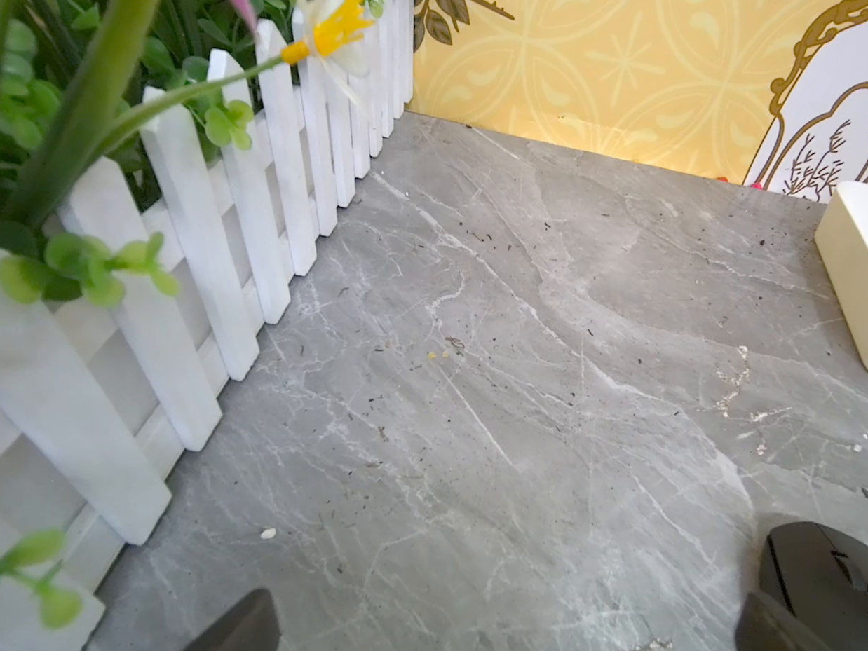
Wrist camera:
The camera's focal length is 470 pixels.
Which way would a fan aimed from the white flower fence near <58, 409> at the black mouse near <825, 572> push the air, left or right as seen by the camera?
right
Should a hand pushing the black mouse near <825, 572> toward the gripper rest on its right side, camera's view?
yes
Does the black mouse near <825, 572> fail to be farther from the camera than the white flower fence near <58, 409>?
no
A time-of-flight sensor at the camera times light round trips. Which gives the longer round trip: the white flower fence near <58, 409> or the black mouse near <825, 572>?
the black mouse
